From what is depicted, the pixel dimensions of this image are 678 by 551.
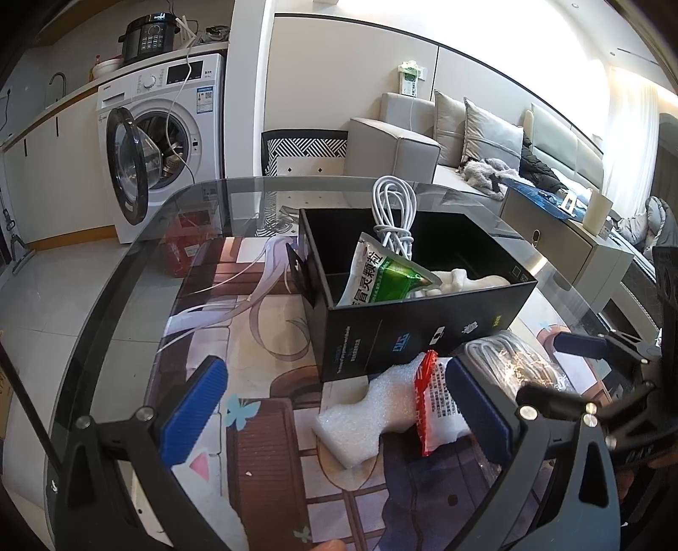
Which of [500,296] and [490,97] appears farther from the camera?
[490,97]

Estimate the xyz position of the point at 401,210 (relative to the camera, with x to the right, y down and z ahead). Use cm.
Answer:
(5.8, -6.5, 22.7)

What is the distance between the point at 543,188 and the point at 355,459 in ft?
5.984

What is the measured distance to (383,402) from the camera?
0.141 meters

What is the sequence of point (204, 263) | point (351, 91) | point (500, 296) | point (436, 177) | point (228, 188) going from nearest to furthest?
point (500, 296)
point (204, 263)
point (228, 188)
point (436, 177)
point (351, 91)

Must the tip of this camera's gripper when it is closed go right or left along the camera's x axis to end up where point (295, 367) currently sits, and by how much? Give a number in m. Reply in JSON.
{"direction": "left", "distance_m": 0.030}

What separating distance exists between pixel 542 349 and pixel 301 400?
0.246 metres

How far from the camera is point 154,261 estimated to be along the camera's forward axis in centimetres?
25.7

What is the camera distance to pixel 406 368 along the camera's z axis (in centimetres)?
16.2

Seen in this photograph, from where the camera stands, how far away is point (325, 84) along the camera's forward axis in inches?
47.70

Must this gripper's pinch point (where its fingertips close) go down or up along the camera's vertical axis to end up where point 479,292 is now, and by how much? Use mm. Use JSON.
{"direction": "up", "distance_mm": 28}

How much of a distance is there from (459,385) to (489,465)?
0.102m

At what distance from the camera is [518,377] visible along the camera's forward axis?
0.139 metres

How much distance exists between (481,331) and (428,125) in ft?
5.153

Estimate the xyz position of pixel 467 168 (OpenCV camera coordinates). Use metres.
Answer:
(0.623, -0.546, 1.054)

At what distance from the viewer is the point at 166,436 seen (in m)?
0.053

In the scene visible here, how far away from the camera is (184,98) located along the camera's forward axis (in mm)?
687

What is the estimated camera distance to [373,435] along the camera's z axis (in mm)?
125

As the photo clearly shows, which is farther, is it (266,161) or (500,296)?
(266,161)

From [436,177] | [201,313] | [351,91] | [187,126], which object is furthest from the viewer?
[351,91]

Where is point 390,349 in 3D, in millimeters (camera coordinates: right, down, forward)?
(35, 44, 163)

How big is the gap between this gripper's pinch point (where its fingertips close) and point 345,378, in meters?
0.056

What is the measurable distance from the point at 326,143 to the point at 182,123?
911 millimetres

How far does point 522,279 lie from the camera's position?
7.21 inches

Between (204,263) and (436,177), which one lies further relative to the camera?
(436,177)

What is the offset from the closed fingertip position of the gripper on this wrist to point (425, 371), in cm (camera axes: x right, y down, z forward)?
(4.9, 1.5, 0.2)

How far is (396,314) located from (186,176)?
109.9 centimetres
